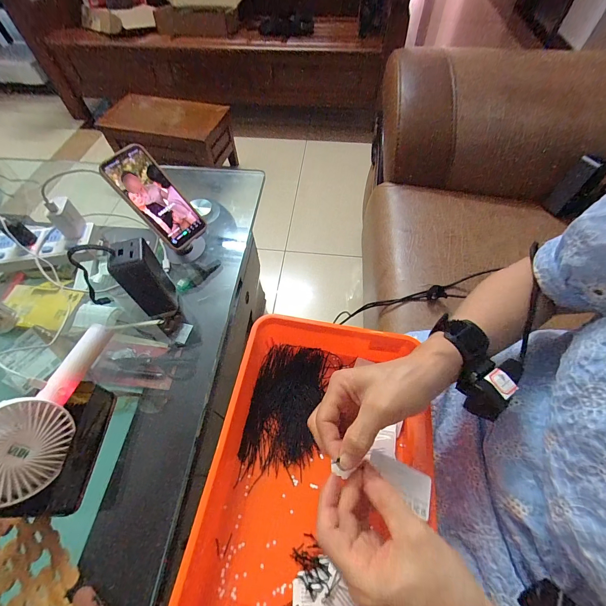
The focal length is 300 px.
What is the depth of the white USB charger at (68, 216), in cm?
54.8
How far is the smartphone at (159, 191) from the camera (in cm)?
49.6
